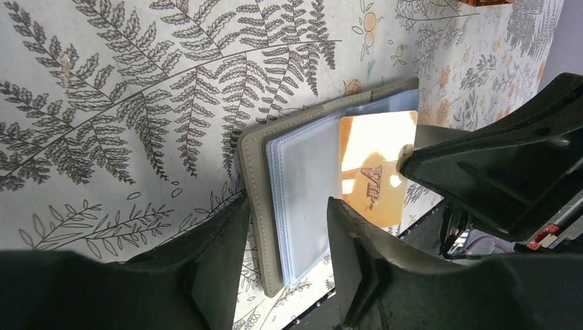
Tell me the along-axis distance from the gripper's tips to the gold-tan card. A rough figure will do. 2 inches.
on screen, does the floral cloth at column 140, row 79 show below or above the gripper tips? Above.
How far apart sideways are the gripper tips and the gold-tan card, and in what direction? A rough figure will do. Right: 2 inches.
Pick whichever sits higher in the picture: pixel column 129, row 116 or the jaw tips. Pixel column 129, row 116.
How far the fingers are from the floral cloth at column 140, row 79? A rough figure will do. 3 inches.
